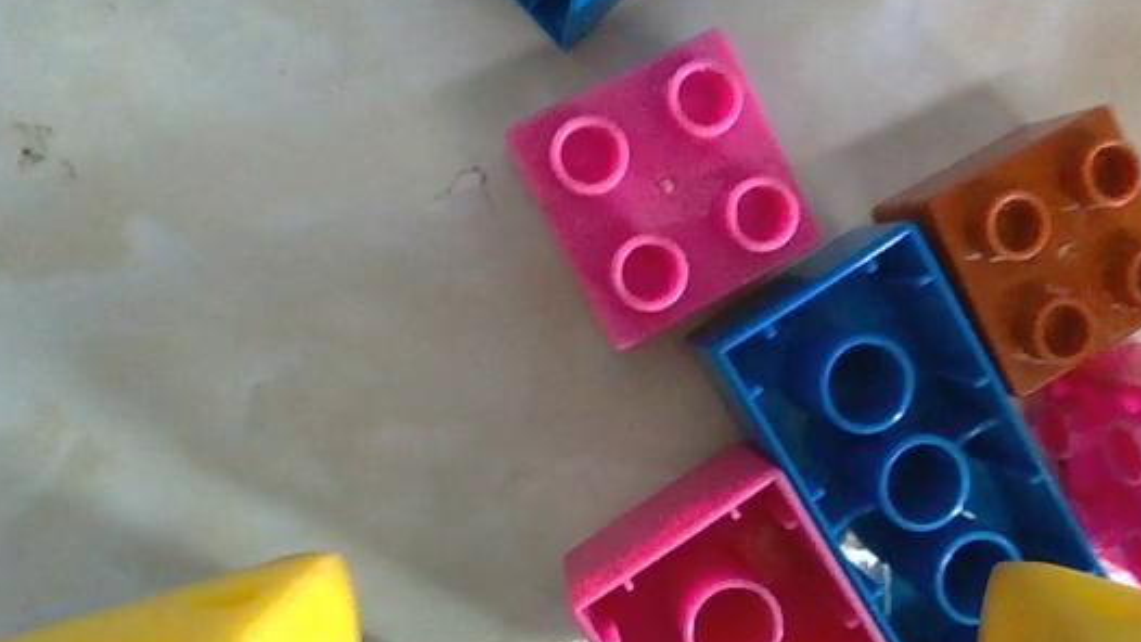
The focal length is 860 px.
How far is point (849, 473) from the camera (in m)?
0.12
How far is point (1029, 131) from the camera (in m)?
0.13
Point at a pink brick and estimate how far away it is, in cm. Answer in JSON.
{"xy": [716, 608], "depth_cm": 11.5}
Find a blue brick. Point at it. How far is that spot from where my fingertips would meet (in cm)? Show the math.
Where the fingertips would meet: pixel (669, 602), depth ≈ 9.4 cm
Blue brick: pixel (857, 369), depth ≈ 11.9 cm
Ahead = object depth - fingertip depth = 11.9 - 9.4 = 2.5 cm
Right of the fingertips ≈ 2.6 cm
Down from the fingertips ≈ -2.3 cm
Total distance = √(ahead² + right² + down²) = √(2.5² + 2.6² + (-2.3)²) = 4.3 cm
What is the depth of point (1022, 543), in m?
0.13
